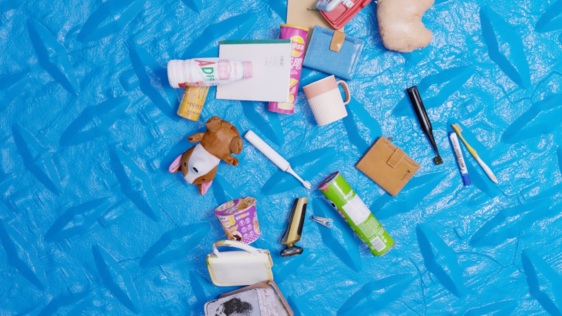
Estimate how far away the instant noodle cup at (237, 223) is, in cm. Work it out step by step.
Opposite edges: (247, 196), (246, 244)
True size parallel to the image plane ≈ 12.3 cm
Size in the image = √((247 - 246)² + (244 - 196)²) = 48 px
Focal length ≈ 400 px
Depth = focal length · true size / size in the image = 400 · 12.3 / 48 = 102.5 cm
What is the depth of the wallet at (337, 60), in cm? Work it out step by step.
Opposite edges: (308, 44), (358, 60)
True size parallel to the image plane ≈ 13.1 cm
Size in the image = √((358 - 308)² + (60 - 44)²) = 52 px
Depth = focal length · true size / size in the image = 400 · 13.1 / 52 = 100.8 cm
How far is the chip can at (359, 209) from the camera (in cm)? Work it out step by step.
Opposite edges: (326, 177), (386, 252)
True size parallel to the image plane ≈ 24.8 cm
Size in the image = √((386 - 326)² + (252 - 177)²) = 96 px
Depth = focal length · true size / size in the image = 400 · 24.8 / 96 = 103.3 cm
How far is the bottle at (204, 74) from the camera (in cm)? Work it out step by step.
Opposite edges: (167, 74), (251, 68)
True size parallel to the image plane ≈ 20.4 cm
Size in the image = √((251 - 167)² + (74 - 68)²) = 84 px
Depth = focal length · true size / size in the image = 400 · 20.4 / 84 = 97.1 cm
